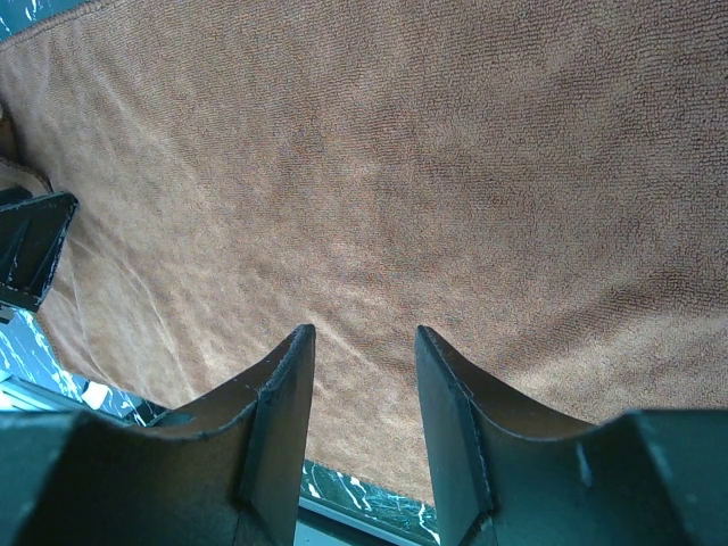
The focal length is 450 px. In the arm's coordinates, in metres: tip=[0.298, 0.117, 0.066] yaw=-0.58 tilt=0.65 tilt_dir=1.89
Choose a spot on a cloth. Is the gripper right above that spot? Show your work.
Cloth: at (494, 173)
Spot straight below the gripper: (430, 271)
Error right in the image ≈ 0.022 m
Error up in the image ≈ 0.045 m
Image right, in the arm's axes = (cos(yaw), sin(yaw)) = (cos(-0.58), sin(-0.58)) = (0.836, -0.548)
Image up, in the arm's axes = (-sin(yaw), cos(yaw)) = (0.548, 0.836)
Move = error right × image right + error up × image up = 0.022 × (0.836, -0.548) + 0.045 × (0.548, 0.836) = (0.043, 0.026) m
New position = tip + move = (0.298, 0.117) + (0.043, 0.026) = (0.341, 0.143) m
Length of the move = √(0.043² + 0.026²) = 0.050 m
Lined up (within 0.02 m)? 0.050 ≥ 0.02, so no
